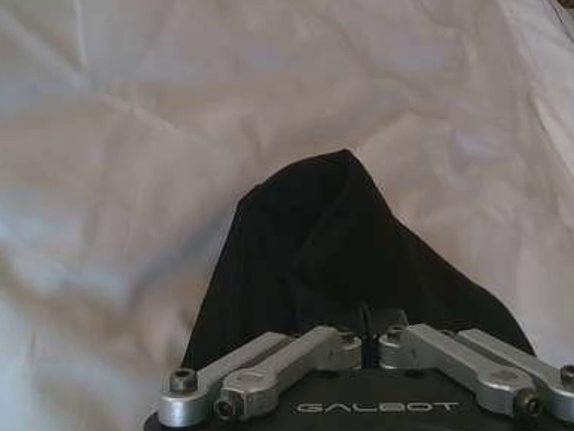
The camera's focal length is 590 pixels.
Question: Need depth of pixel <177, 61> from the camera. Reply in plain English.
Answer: About 314 millimeters from the camera.

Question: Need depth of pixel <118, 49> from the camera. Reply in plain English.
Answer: About 286 millimeters from the camera.

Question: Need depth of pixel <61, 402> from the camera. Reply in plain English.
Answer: About 196 millimeters from the camera.

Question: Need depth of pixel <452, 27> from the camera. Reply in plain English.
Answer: About 764 millimeters from the camera.

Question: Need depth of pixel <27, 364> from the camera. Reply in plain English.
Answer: About 195 millimeters from the camera.

